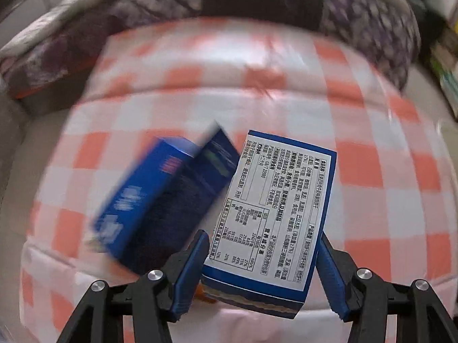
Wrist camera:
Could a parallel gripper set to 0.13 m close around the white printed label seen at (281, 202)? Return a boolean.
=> True
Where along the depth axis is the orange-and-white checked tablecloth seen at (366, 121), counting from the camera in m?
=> The distance between the lens and the orange-and-white checked tablecloth seen at (366, 121) is 0.234 m.
